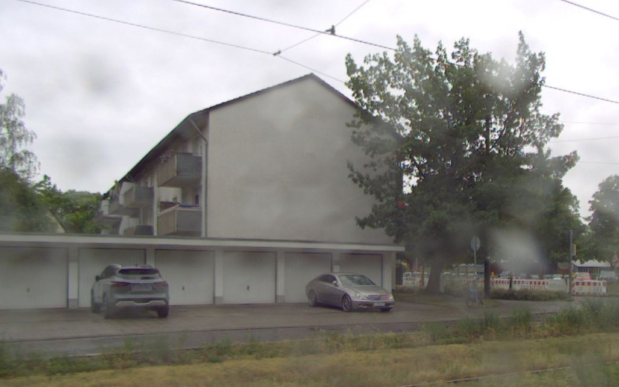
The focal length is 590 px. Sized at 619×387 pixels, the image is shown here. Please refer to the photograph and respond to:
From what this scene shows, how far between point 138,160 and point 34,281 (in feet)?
79.1

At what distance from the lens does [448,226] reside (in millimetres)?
24925

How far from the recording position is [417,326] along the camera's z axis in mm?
12580

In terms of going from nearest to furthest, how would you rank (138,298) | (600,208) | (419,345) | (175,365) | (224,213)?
(175,365), (419,345), (138,298), (224,213), (600,208)

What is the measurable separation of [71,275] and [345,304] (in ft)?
32.7

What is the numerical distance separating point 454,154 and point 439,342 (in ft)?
65.3

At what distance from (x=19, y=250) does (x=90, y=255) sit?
2.27 m

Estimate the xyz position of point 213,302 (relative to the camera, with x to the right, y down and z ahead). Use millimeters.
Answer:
(-3813, 4206, 23784)

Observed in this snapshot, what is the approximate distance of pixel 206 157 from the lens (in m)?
30.9

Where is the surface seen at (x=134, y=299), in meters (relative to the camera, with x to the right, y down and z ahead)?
(-5.10, 3.01, 17.66)

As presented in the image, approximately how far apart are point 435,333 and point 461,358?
3.37 meters

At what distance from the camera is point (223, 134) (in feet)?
103

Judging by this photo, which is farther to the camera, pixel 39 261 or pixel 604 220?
pixel 604 220

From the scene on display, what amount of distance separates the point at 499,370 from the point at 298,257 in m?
18.1

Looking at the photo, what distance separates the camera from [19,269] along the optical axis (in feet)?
71.0

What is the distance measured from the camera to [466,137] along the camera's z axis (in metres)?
27.5

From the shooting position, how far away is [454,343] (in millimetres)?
11468

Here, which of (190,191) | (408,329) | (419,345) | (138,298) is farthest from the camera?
(190,191)

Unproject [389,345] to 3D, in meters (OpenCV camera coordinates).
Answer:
(1.60, 2.92, 11.57)

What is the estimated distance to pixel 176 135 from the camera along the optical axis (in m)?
37.0

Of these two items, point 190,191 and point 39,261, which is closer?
point 39,261

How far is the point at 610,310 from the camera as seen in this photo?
15456mm

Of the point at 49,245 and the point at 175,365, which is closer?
the point at 175,365
